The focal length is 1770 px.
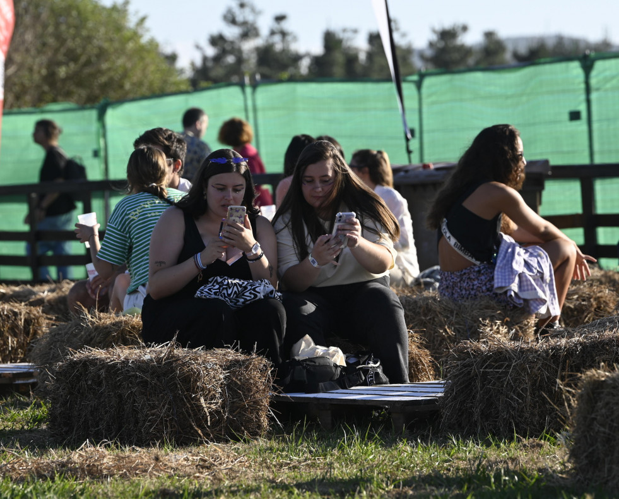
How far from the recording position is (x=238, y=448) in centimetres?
730

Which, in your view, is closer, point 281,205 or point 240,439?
point 240,439

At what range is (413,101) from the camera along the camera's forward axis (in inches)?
837

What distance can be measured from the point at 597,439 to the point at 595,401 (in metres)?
0.14

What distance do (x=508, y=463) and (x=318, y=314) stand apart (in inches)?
115

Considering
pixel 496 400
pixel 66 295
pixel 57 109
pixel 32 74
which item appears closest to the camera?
pixel 496 400

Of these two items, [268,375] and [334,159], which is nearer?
[268,375]

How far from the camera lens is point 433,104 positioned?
830 inches

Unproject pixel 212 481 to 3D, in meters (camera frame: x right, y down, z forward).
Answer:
(-0.34, 0.83, 6.33)

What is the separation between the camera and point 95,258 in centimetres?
1078

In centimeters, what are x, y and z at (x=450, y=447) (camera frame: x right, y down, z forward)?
(56, 79, 708)

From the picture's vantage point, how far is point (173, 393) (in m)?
7.50

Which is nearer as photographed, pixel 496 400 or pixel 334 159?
pixel 496 400

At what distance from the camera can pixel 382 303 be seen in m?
9.22

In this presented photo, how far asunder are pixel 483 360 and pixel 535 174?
27.8ft

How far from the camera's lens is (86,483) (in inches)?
243

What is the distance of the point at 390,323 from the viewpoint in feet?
30.0

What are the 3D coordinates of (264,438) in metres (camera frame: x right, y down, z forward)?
(-0.20, 0.82, 7.75)

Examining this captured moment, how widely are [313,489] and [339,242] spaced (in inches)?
114

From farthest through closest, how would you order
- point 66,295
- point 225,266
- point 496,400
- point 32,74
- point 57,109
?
point 32,74 → point 57,109 → point 66,295 → point 225,266 → point 496,400

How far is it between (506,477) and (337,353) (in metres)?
2.83

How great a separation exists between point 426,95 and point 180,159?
993 cm

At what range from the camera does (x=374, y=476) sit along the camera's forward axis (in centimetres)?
630
